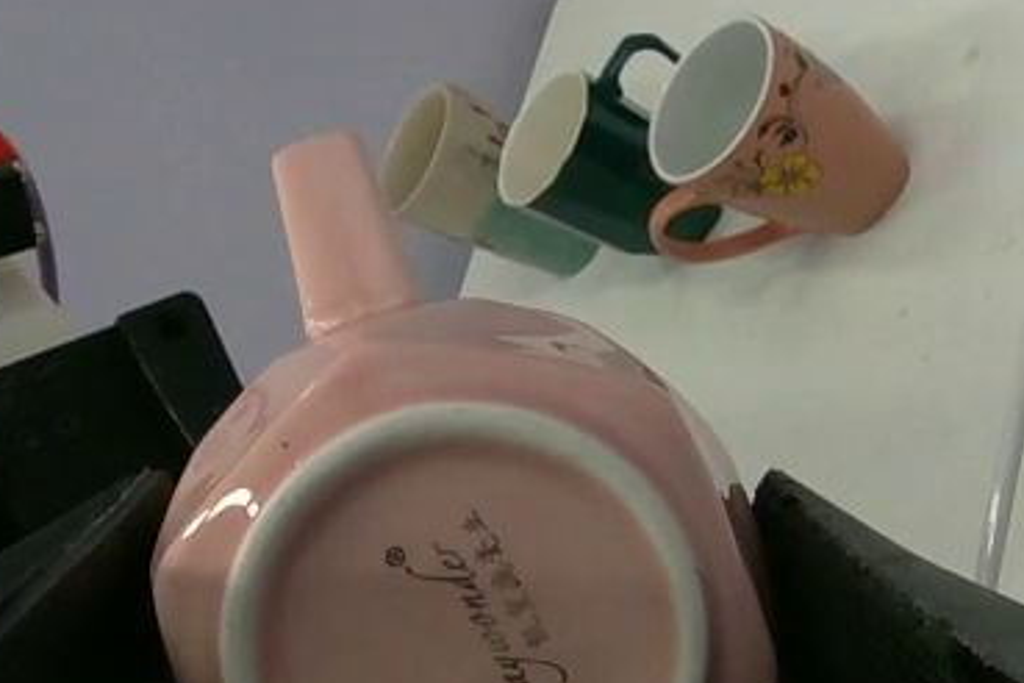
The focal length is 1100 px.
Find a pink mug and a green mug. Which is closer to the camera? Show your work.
Pink mug: pixel (462, 620), depth ≈ 10.3 cm
Green mug: pixel (578, 170), depth ≈ 57.9 cm
Comparison: 10.3 < 57.9
Answer: pink mug
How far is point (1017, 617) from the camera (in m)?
0.090
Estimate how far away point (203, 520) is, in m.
0.105
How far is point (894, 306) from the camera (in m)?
0.492
